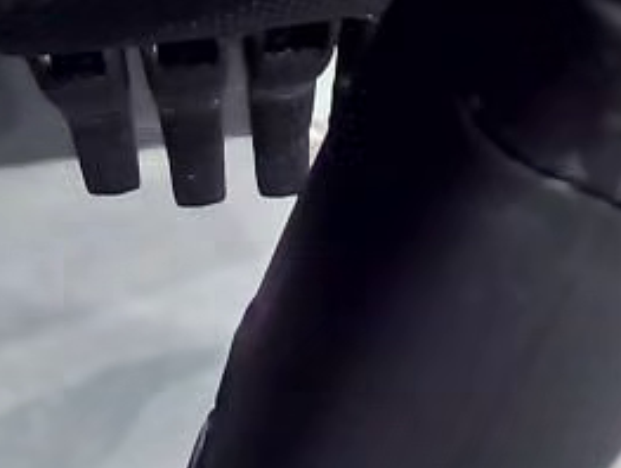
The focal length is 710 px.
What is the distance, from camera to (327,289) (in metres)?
0.054

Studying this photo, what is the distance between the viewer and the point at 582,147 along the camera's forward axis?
0.140ft

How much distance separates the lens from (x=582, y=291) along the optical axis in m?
0.047

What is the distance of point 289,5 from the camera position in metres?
0.074

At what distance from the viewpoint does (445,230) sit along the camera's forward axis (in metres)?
0.047

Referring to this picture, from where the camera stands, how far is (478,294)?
0.157ft

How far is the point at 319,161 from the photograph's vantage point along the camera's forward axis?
0.057 m

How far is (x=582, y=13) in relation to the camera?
41 millimetres
